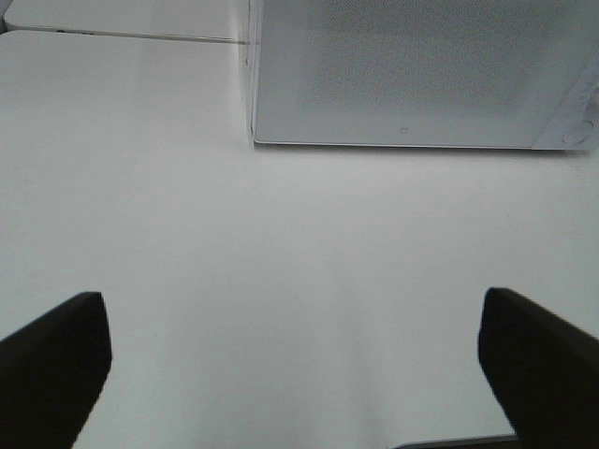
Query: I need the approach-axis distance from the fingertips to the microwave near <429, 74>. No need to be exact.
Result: Something like 37 cm.
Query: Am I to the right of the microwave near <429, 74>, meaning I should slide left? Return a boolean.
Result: False
